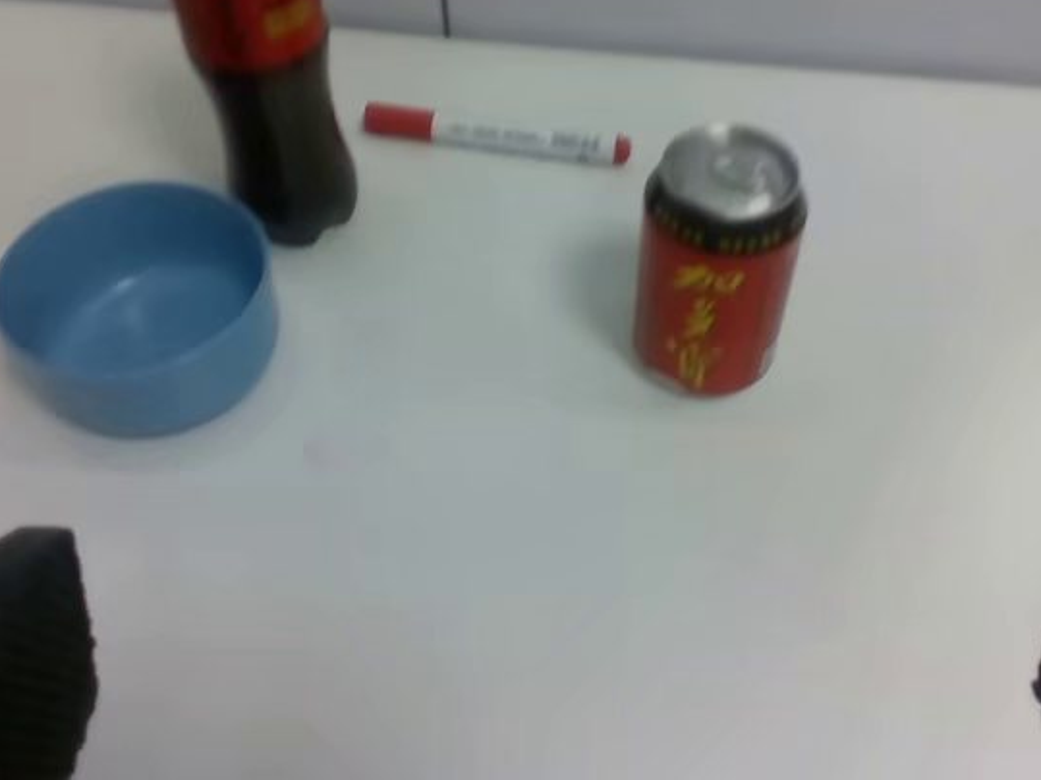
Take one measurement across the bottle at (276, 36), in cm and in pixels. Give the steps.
Actual span ≈ 5.8 cm
Edge pixels: (193, 62), (324, 22)
Span in the image = √((324 − 193)² + (62 − 22)²) = 137 px
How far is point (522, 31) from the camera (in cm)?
72.1
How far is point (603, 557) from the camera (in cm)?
48.5
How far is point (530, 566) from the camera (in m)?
0.481
